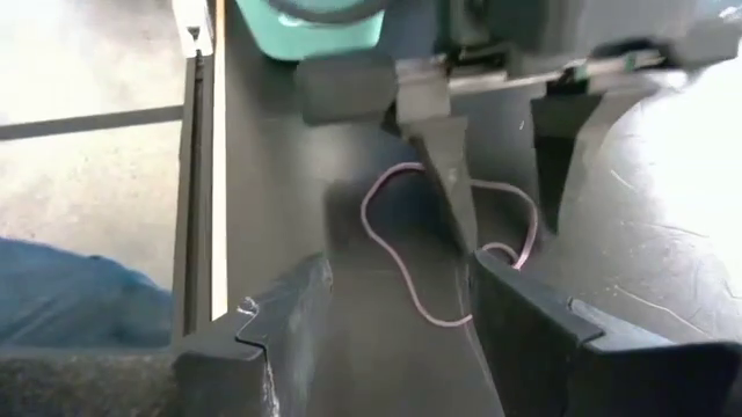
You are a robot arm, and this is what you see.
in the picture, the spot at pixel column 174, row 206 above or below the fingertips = above
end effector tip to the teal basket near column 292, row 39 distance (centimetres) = 20.0
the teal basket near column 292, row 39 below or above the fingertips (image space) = above
